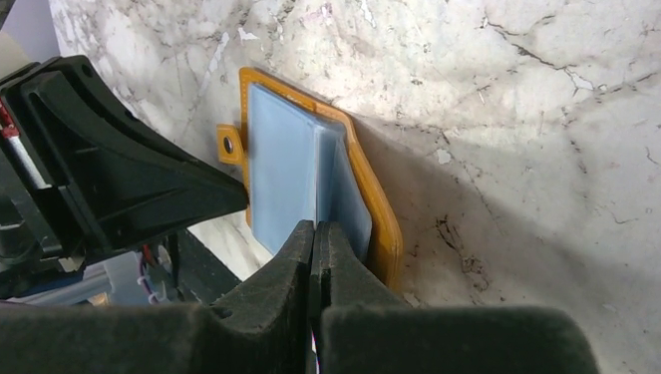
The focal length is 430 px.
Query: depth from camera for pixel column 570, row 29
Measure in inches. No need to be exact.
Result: 4 inches
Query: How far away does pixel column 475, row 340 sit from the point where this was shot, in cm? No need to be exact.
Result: 3 centimeters
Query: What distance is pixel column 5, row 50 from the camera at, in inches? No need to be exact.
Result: 9 inches
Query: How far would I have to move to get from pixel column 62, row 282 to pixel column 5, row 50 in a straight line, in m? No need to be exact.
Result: 0.27 meters
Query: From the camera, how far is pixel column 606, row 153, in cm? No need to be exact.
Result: 11 centimeters
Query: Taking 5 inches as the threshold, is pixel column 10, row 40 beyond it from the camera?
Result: yes
